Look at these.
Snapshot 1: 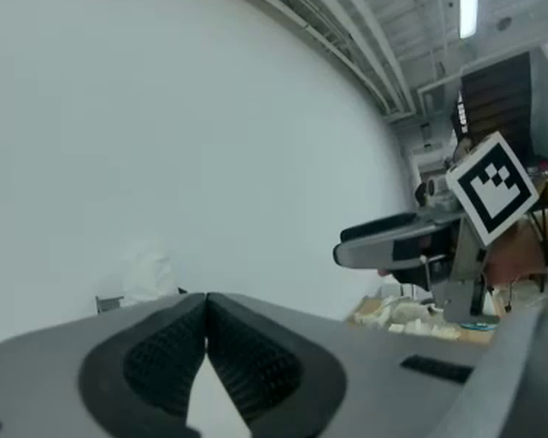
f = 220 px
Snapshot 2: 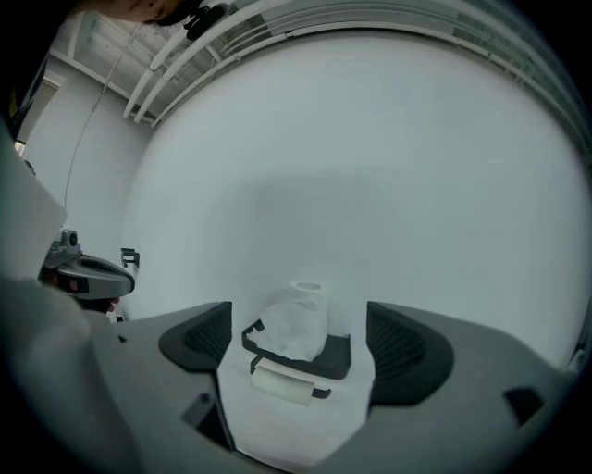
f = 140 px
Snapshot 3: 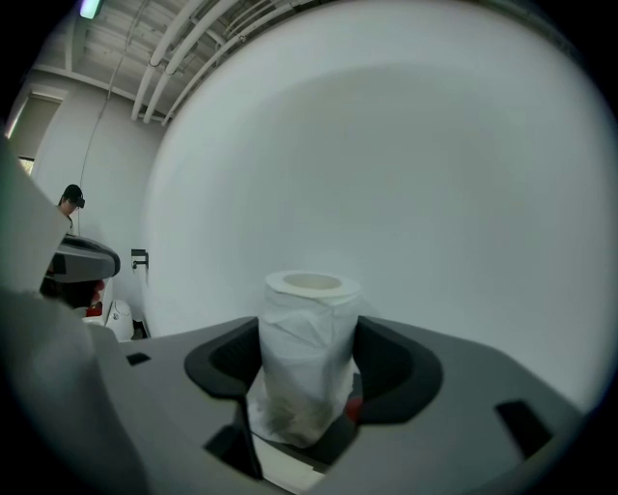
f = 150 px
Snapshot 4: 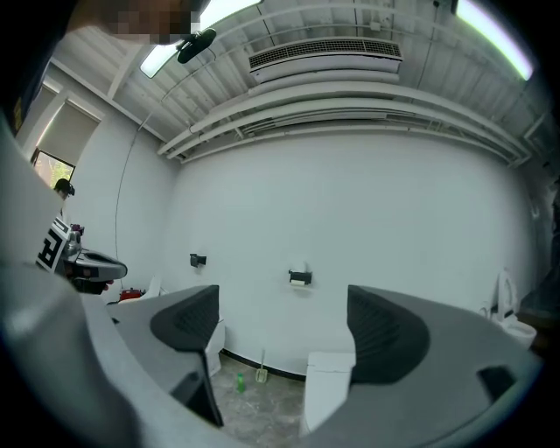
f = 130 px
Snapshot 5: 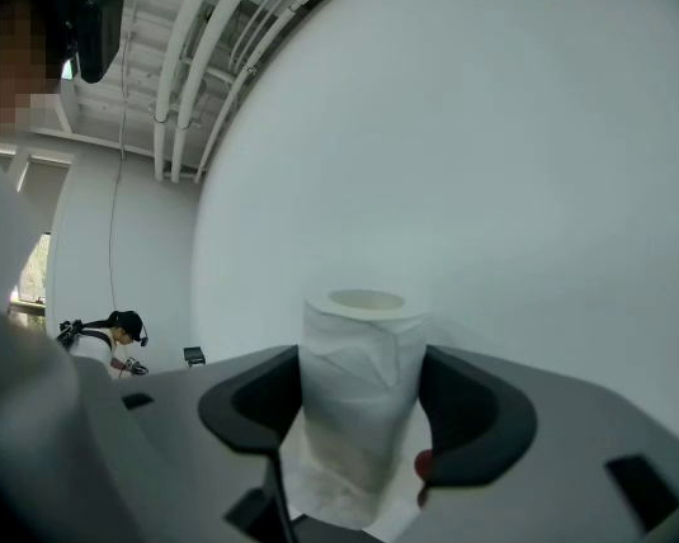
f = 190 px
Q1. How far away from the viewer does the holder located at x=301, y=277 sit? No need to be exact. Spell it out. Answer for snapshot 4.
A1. ninety-two centimetres

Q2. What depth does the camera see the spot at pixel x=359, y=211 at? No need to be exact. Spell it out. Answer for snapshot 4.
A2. ninety-three centimetres

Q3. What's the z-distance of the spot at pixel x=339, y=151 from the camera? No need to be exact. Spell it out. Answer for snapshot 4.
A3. one hundred ten centimetres

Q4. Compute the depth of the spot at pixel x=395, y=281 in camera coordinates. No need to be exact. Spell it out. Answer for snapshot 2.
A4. twenty centimetres

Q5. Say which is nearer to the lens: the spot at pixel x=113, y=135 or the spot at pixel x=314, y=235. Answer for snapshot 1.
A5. the spot at pixel x=113, y=135

